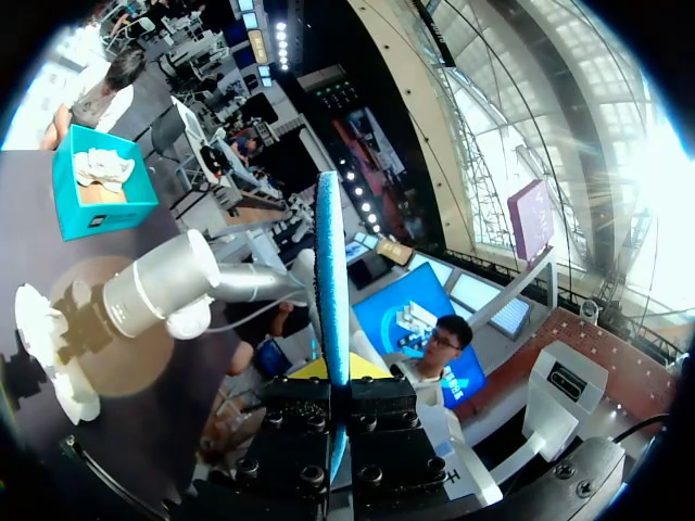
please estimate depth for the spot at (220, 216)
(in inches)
86.7 inches.
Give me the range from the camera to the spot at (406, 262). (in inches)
220.1 inches.
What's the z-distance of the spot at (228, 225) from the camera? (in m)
2.304 meters.
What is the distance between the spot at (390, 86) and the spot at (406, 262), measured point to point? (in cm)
467.6 centimeters.
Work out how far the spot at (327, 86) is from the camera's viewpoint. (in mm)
5567 millimeters.
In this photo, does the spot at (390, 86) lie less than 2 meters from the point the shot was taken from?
No.
